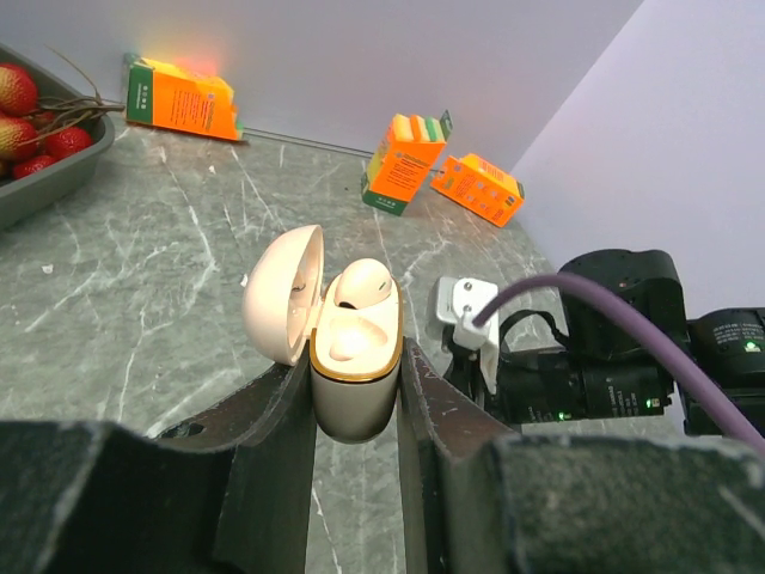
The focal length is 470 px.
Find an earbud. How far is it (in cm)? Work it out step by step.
Location: (365, 284)
Opposite edges: (338, 283), (391, 283)
Size in pixels = 391 - 338 = 53 px
Real size ≈ 1.5 cm
Distance from the camera = focal length × real size / size in pixels = 470 × 1.5 / 53 = 13.3 cm
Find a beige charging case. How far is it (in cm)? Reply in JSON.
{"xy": [285, 310], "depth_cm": 10.5}
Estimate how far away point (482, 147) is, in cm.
94.0
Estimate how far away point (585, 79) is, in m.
0.876
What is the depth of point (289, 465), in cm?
9.6
